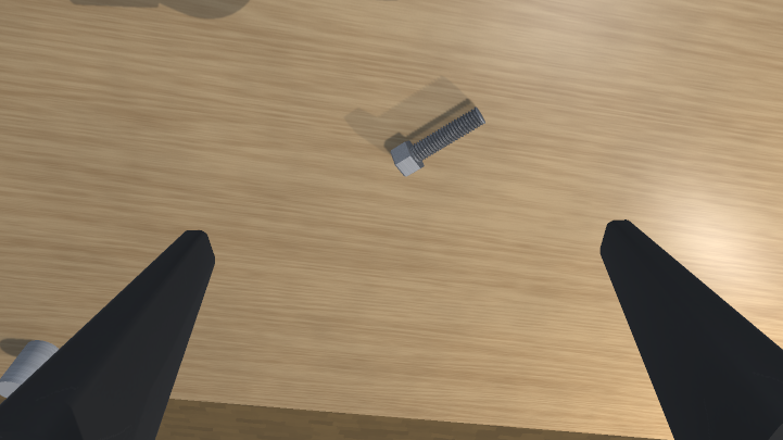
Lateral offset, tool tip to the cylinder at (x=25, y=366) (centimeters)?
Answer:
left by 30.8 cm
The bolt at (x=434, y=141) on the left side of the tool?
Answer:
no
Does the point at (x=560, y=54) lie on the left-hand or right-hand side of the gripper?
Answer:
right
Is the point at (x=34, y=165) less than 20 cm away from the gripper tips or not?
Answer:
no
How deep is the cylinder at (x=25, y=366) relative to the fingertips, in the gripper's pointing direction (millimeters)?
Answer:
132 mm
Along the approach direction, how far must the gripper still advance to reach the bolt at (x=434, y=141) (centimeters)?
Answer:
14.4 cm
